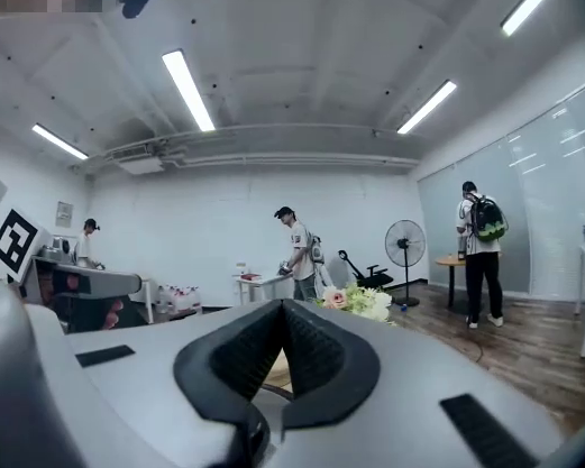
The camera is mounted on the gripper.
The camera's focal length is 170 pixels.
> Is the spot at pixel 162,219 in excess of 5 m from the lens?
No.
